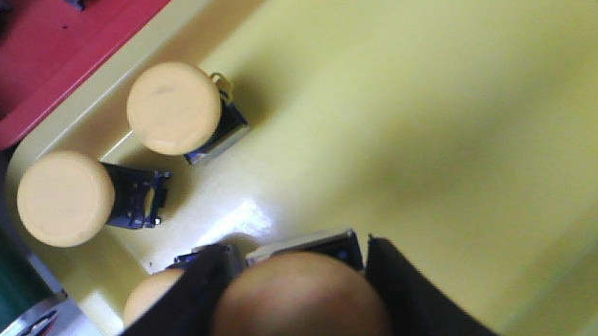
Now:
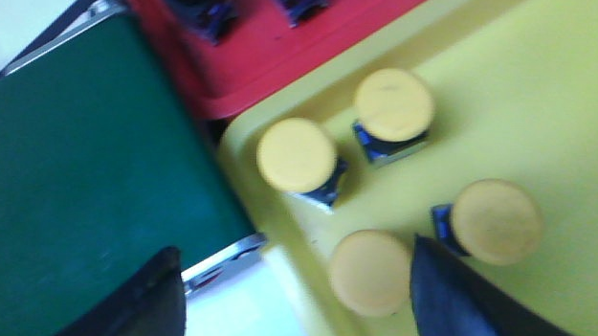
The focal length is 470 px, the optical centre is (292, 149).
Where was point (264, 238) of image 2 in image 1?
[59, 300]
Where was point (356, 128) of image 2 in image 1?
hidden
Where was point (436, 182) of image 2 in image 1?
[268, 167]
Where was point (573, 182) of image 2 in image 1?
[403, 136]
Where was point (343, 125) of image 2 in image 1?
hidden
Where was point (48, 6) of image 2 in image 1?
out of view
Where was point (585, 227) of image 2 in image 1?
[420, 181]
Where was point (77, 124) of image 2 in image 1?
out of view
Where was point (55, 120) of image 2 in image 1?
out of view
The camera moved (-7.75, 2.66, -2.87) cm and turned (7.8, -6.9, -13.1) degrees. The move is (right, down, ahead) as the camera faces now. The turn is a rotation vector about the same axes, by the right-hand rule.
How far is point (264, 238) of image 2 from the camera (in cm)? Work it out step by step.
Match in image 1: (59, 300)
Lens distortion: small
With the camera's turn undone = (59, 300) rotated by (-7.8, 6.9, 13.1) degrees = (82, 312)
Shift in x = 82 - 264 = -182 px
Pixels from centre = 82 - 292 = -210 px
Depth = (focal length * move right - pixels from centre * move ahead) / shift = (470 * (-7.75) - (-210) * (-2.87)) / (-182) = (-3642.5 - 602.7) / (-182) = -4245.2 / (-182) = 23.3 cm
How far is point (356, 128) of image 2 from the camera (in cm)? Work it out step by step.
Match in image 1: hidden, so can't triangulate
Depth ≈ 28.8 cm
